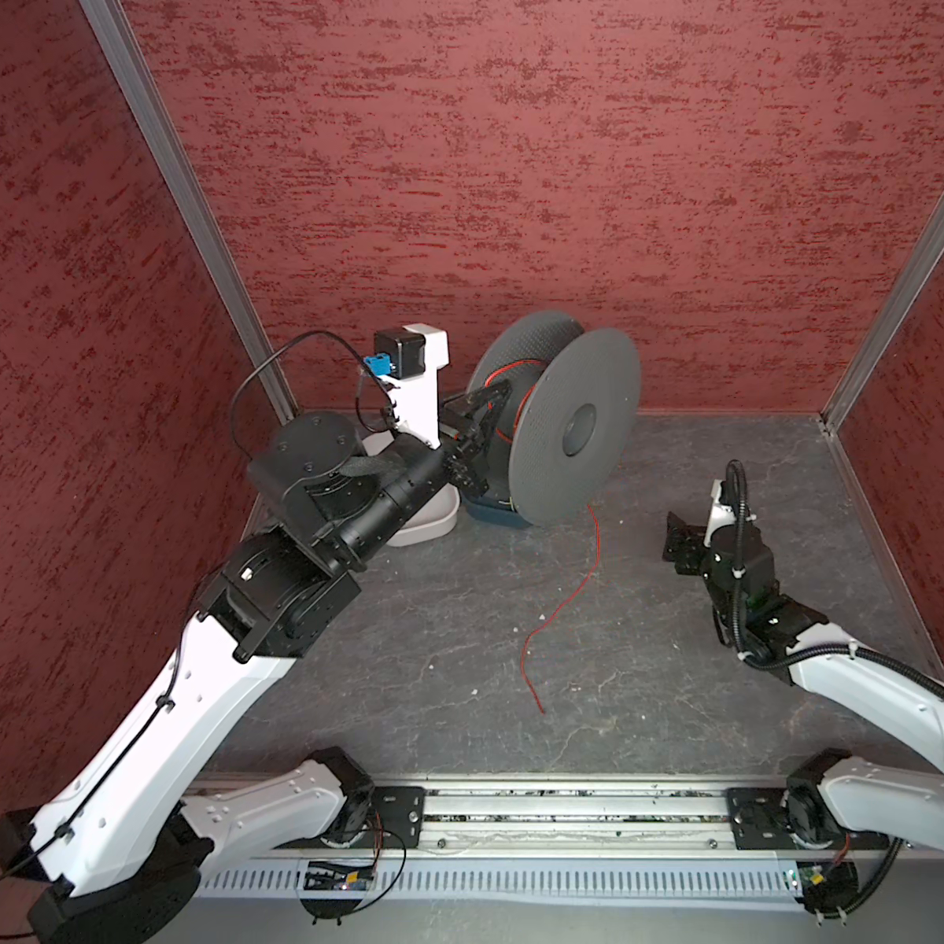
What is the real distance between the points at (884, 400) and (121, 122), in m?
1.327
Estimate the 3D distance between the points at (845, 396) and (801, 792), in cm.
83.3
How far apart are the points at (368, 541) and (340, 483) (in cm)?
7.8
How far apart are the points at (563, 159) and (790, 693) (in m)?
0.875
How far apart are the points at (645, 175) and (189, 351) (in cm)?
77.6
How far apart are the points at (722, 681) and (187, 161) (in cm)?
114.3
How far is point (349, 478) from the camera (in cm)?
37.5
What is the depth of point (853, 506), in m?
1.102
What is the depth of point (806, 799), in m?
0.662
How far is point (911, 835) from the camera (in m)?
0.550
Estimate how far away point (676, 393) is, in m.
1.232
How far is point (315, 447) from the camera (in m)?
0.371
